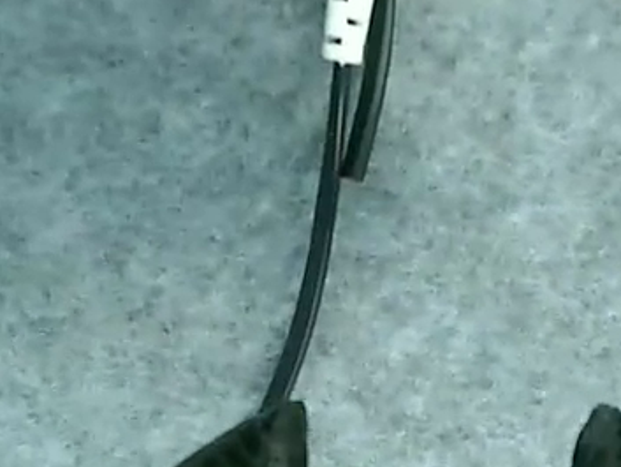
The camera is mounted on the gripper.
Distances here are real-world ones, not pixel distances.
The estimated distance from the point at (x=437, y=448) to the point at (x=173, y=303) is 6cm.
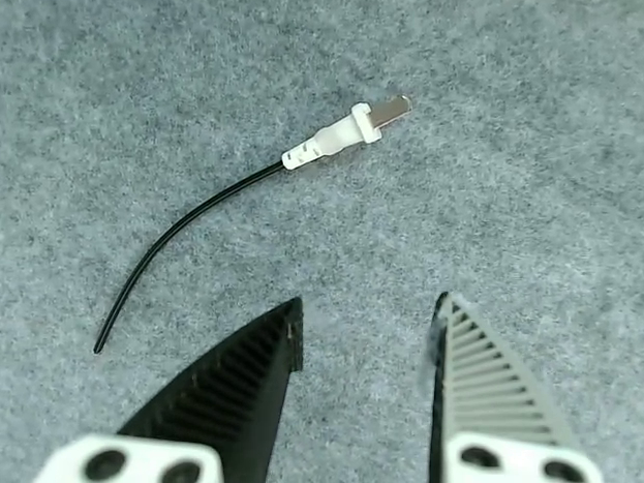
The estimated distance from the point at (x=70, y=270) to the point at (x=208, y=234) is 7cm.
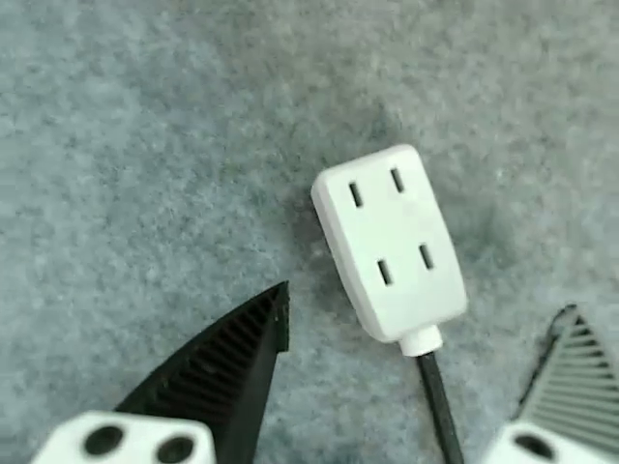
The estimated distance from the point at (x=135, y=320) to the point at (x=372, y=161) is 8cm.
